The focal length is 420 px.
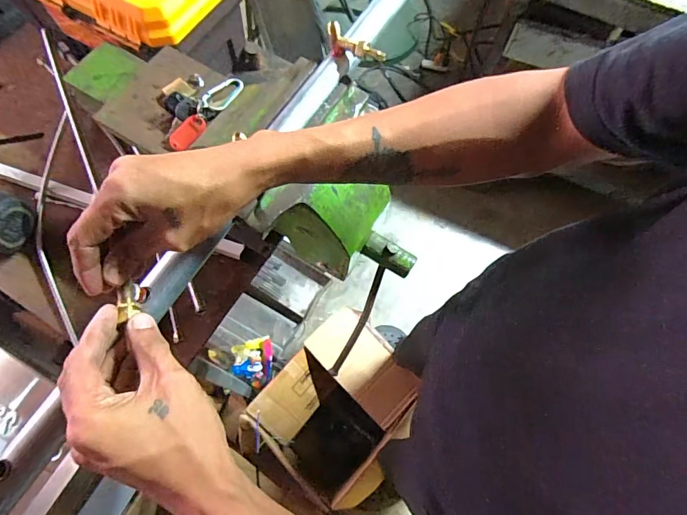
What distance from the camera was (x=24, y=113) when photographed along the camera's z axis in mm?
690

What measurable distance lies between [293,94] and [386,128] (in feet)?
0.55

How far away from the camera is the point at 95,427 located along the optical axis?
23.9 centimetres

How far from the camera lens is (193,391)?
0.883ft

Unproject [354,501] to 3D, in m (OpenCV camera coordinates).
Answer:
(0.027, 0.573, 0.974)

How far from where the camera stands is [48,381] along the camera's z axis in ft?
2.16

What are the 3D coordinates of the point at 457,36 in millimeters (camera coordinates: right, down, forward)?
(417, -813, 1526)

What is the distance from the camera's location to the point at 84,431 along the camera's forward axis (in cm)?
23.7

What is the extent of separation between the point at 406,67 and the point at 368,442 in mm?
1387

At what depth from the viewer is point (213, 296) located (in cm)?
58.6

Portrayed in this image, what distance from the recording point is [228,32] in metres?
0.66

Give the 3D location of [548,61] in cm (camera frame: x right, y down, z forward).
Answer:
(49.1, -47.1, 99.6)

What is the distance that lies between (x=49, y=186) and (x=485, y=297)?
64.5 cm

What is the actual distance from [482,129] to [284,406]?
0.88m

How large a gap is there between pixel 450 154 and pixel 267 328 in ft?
3.16

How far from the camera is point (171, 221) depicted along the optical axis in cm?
28.4

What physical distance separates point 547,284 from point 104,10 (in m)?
0.62

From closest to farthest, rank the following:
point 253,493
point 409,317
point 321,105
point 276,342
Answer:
point 253,493 < point 321,105 < point 276,342 < point 409,317

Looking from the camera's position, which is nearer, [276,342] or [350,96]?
[350,96]

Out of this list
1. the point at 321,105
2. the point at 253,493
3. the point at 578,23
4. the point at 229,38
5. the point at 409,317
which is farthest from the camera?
the point at 409,317

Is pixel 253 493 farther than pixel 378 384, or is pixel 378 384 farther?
pixel 378 384

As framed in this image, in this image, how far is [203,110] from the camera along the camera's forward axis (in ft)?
1.58

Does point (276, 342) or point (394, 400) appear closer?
point (394, 400)
